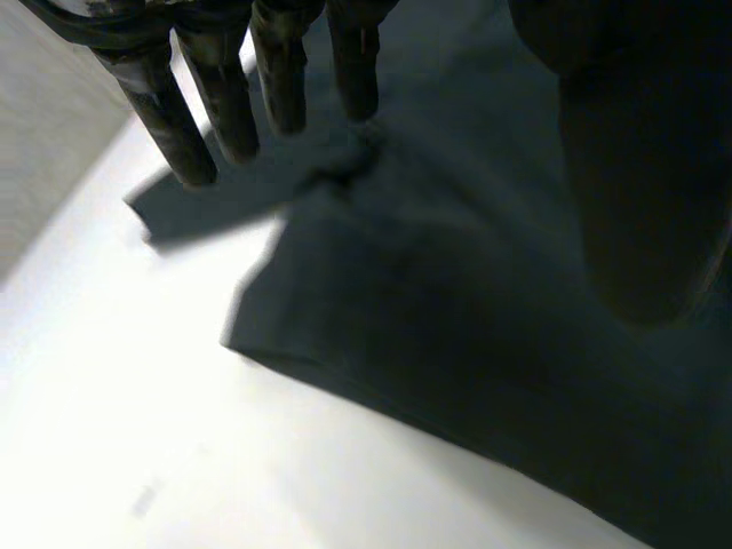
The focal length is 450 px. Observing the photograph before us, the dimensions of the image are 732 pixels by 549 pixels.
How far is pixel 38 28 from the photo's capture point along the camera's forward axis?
611mm

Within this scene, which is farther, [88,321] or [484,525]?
[88,321]

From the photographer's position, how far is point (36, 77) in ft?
2.05

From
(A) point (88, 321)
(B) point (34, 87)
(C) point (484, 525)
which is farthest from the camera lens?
(B) point (34, 87)

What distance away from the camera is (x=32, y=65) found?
61.7 cm

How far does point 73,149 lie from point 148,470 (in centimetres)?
57.7

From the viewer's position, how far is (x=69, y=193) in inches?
27.03

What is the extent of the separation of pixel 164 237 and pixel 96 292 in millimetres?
114

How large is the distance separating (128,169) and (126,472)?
17.83 inches

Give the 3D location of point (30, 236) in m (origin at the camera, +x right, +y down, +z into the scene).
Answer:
(-0.506, -0.063, 0.669)

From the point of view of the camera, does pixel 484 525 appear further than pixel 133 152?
No

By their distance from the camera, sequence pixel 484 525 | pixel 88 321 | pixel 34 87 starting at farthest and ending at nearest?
1. pixel 34 87
2. pixel 88 321
3. pixel 484 525

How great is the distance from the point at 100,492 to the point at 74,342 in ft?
0.64

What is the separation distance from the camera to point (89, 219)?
0.61m

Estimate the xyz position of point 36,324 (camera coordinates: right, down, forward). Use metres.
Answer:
(-0.396, 0.055, 0.532)

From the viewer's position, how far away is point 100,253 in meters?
0.54

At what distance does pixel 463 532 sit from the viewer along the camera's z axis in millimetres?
191

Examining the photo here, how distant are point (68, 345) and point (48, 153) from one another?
14.06 inches

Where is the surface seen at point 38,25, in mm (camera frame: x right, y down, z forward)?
(-450, -346, 611)

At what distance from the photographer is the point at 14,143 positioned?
2.058 feet

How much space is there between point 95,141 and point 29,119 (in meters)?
0.09

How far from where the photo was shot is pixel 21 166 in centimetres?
63.9
